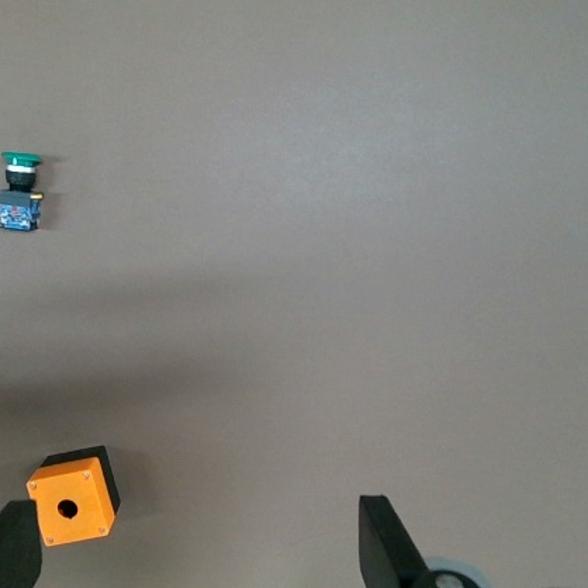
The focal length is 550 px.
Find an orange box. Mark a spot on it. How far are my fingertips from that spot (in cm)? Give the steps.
Where the fingertips would meet: at (199, 507), depth ≈ 16.4 cm
Orange box: at (73, 493), depth ≈ 57.5 cm
Forward = object depth - fingertip depth = 57.5 - 16.4 = 41.1 cm
Right of the fingertips ≈ -16.0 cm
Down from the fingertips ≈ 13.5 cm
Total distance = sqrt(forward^2 + right^2 + down^2) = sqrt(41.1^2 + (-16.0)^2 + 13.5^2) = 46.1 cm
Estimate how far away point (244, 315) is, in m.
0.604
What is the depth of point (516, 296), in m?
0.596
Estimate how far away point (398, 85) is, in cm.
56.0
